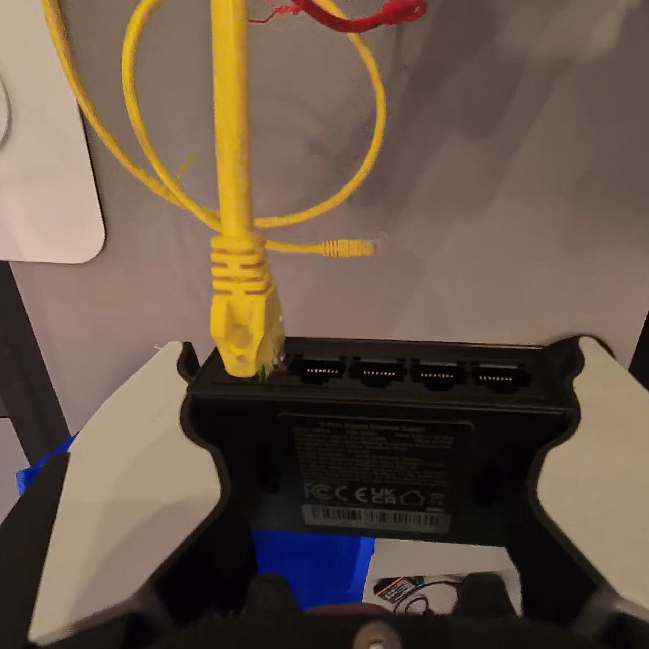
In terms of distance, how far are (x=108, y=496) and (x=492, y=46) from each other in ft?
1.199

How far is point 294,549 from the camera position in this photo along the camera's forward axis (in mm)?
487

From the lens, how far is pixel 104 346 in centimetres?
39.8

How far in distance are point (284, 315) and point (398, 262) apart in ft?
0.373

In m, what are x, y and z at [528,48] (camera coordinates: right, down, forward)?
(0.152, -0.202, 0.306)

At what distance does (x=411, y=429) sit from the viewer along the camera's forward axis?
0.087 metres

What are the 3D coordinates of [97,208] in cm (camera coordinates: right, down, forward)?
(-16.9, -8.5, 35.2)

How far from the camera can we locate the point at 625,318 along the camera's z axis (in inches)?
14.87

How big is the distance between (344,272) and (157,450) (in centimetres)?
29.7

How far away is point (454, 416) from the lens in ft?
0.274

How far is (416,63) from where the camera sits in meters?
0.313

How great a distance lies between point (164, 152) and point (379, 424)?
0.318 meters

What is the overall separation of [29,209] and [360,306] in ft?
0.864

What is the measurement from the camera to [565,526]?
0.059 metres

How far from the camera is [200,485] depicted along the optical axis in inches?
2.95

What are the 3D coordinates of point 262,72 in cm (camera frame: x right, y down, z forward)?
(-4.0, -17.6, 31.9)

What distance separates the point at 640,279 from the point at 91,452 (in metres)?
0.453

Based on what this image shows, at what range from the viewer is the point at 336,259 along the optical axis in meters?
0.365
